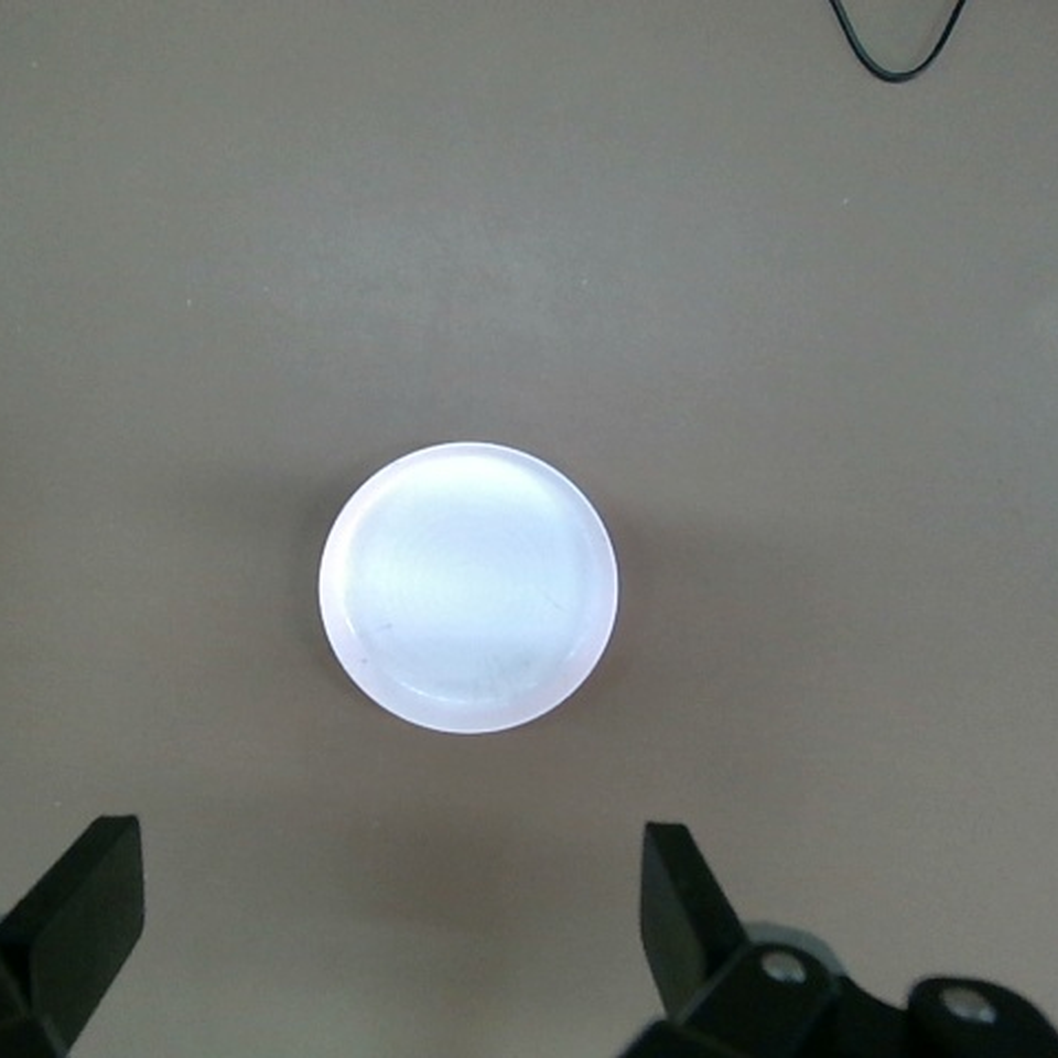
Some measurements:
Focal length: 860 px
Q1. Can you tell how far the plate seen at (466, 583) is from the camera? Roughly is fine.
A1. 54 centimeters

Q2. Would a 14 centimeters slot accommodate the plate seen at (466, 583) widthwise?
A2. nope

